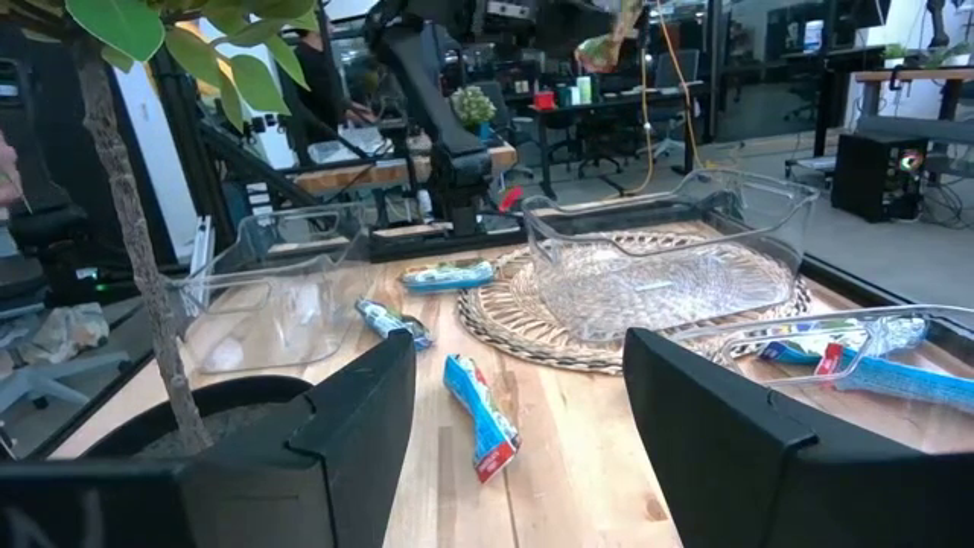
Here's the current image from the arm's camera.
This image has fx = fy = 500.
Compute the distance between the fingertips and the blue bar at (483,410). The fingertips are 247 mm from the blue bar at (483,410).
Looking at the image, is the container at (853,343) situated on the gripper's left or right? Hmm, right.
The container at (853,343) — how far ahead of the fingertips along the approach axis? 245 mm or so.
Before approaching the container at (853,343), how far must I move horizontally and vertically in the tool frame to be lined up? The in-plane displacement from the gripper axis to the container at (853,343) amounts to 277 mm right and 133 mm down.
